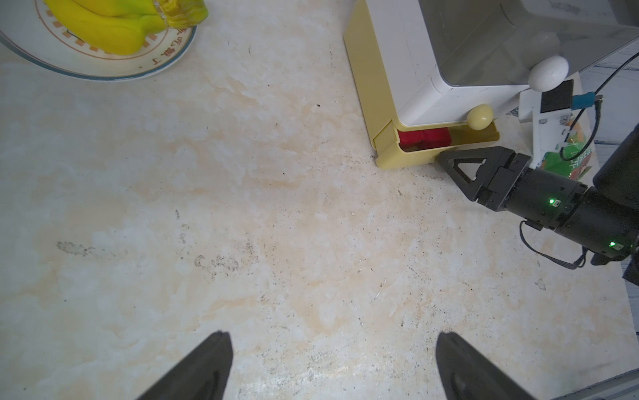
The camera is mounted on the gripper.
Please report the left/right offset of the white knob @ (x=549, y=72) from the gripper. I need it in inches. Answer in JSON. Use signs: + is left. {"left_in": -8.1}
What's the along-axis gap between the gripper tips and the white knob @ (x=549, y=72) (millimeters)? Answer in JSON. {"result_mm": 175}
